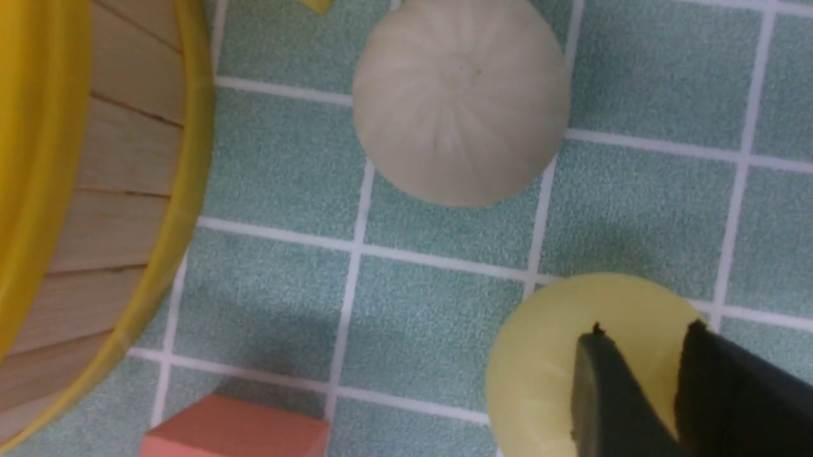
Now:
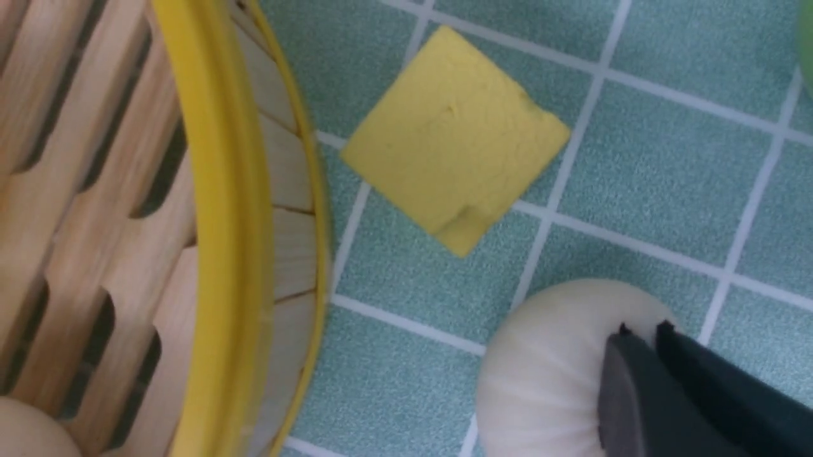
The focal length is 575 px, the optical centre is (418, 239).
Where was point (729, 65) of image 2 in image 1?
out of view
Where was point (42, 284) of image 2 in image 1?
out of view
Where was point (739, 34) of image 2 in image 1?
out of view
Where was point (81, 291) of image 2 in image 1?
out of view
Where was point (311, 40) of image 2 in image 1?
out of view
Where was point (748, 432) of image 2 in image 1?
on the gripper
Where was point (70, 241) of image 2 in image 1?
out of view
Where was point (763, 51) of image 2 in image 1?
out of view
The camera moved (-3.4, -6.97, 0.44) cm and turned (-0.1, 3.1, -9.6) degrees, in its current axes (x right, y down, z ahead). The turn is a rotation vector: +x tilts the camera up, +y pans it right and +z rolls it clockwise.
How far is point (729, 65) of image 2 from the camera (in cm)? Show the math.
In image 1: out of view, so can't triangulate
Estimated depth ~ 15.5 cm
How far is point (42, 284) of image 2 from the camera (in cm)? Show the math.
In image 1: out of view, so can't triangulate
Estimated depth ~ 14.1 cm
